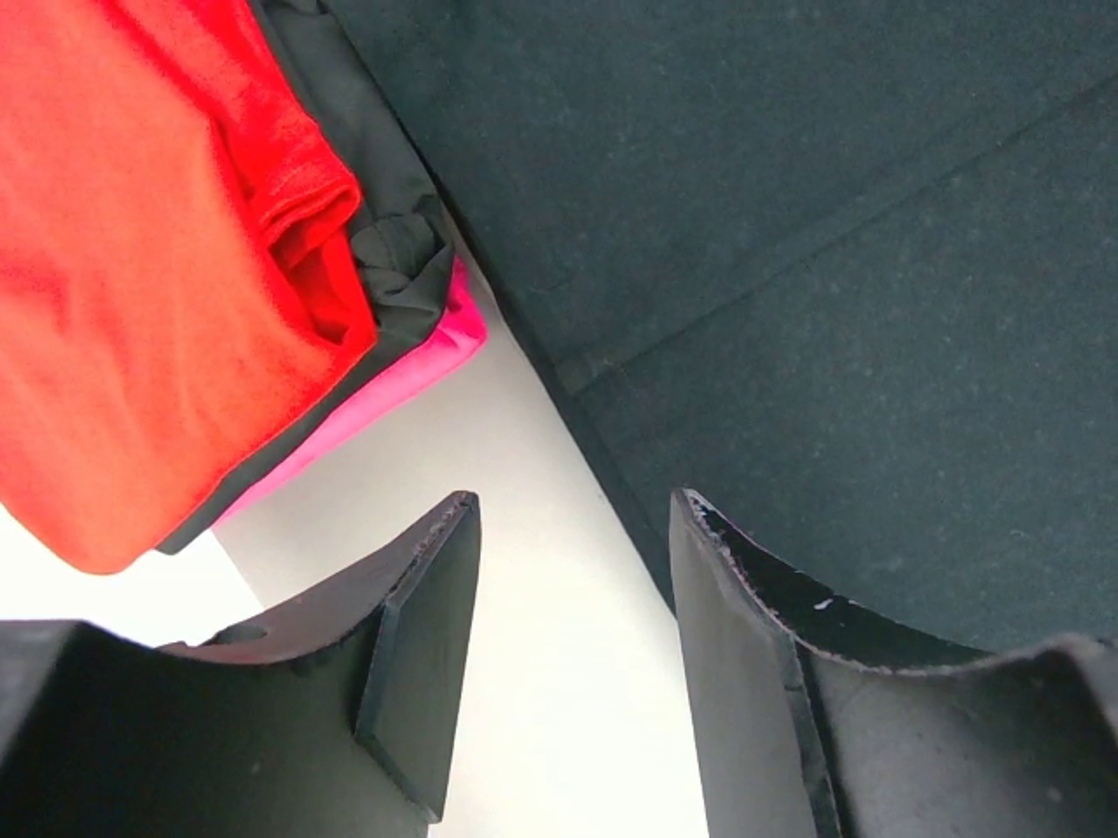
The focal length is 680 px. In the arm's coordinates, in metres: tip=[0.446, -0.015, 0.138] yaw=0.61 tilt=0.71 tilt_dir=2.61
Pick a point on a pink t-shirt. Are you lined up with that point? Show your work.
Pink t-shirt: pixel (414, 372)
Spot straight below the gripper: (679, 404)
Offset right in the image ≈ -0.093 m
Offset up in the image ≈ 0.012 m
Image right, in the arm's axes = (cos(yaw), sin(yaw)) = (cos(0.61), sin(0.61)) = (0.820, 0.573)
Image up, in the arm's axes = (-sin(yaw), cos(yaw)) = (-0.573, 0.820)
Move = offset right × image right + offset up × image up = -0.093 × (0.820, 0.573) + 0.012 × (-0.573, 0.820) = (-0.083, -0.043) m
New position = tip + move = (0.446, -0.015) + (-0.083, -0.043) = (0.363, -0.058) m
Distance to move = √((-0.083)² + (-0.043)²) = 0.093 m
Lined up (within 0.02 m)? 0.093 ≥ 0.02, so no
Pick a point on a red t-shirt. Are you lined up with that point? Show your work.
Red t-shirt: pixel (123, 262)
Spot straight below the gripper: (679, 404)
Offset right in the image ≈ -0.172 m
Offset up in the image ≈ 0.053 m
Image right, in the arm's axes = (cos(yaw), sin(yaw)) = (cos(0.61), sin(0.61)) = (0.820, 0.573)
Image up, in the arm's axes = (-sin(yaw), cos(yaw)) = (-0.573, 0.820)
Move = offset right × image right + offset up × image up = -0.172 × (0.820, 0.573) + 0.053 × (-0.573, 0.820) = (-0.171, -0.055) m
New position = tip + move = (0.446, -0.015) + (-0.171, -0.055) = (0.275, -0.070) m
Distance to move = √((-0.171)² + (-0.055)²) = 0.180 m
Lined up (within 0.02 m)? 0.180 ≥ 0.02, so no
